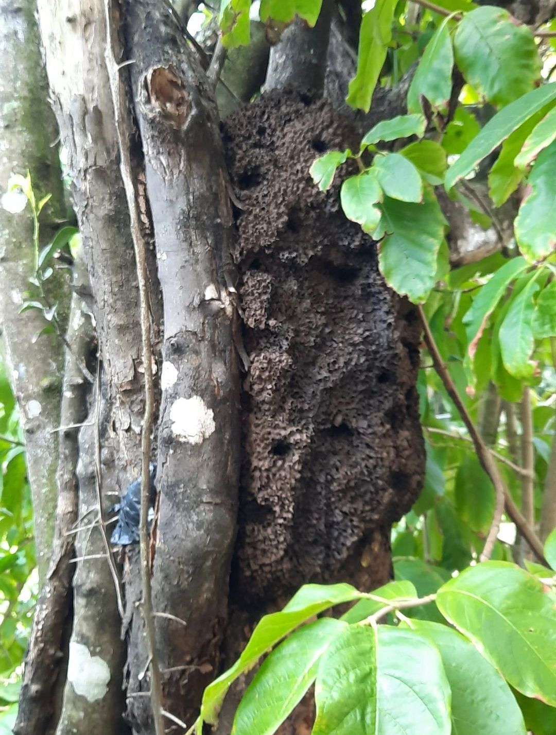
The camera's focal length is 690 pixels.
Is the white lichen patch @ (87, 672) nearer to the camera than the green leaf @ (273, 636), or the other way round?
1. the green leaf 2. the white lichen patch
1
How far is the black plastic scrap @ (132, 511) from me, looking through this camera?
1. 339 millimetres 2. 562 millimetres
2
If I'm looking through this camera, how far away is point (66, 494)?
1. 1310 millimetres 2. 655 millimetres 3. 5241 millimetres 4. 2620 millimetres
2
